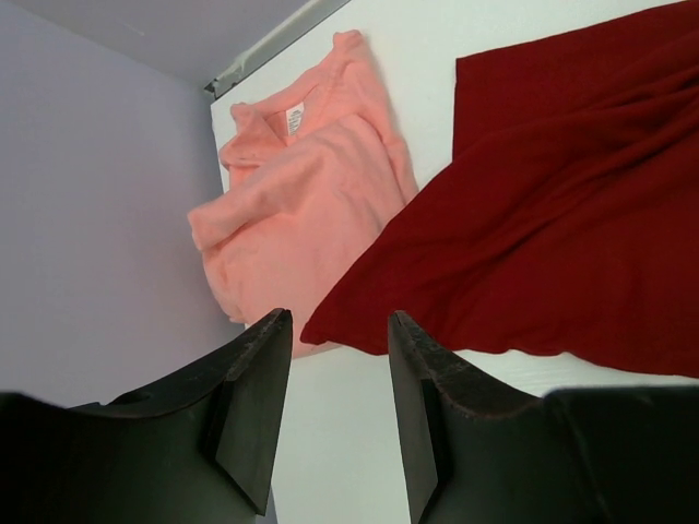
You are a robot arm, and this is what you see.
| point x=384, y=321 camera range | 35 cm |
| point x=363, y=336 camera range | 37 cm |
| point x=589, y=501 camera range | 3 cm |
| point x=483, y=397 camera range | 7 cm |
| point x=323, y=334 camera range | 37 cm |
| point x=572, y=298 camera range | 30 cm |
